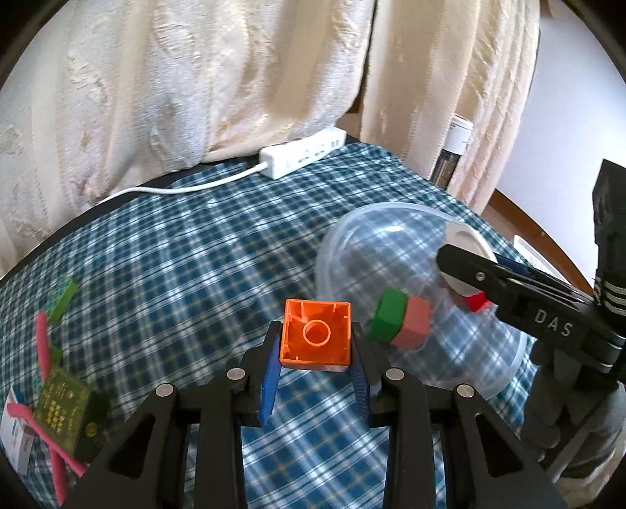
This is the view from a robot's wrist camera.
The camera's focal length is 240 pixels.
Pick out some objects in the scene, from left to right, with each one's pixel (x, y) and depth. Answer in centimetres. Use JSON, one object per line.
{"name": "white power strip", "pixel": [281, 160], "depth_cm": 32.4}
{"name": "clear plastic bowl", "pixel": [372, 249], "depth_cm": 25.8}
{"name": "green block", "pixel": [387, 321], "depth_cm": 16.5}
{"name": "red block", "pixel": [416, 327], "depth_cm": 16.2}
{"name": "white-capped jar", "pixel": [458, 136], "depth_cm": 46.9}
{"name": "red block", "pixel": [478, 302], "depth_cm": 20.1}

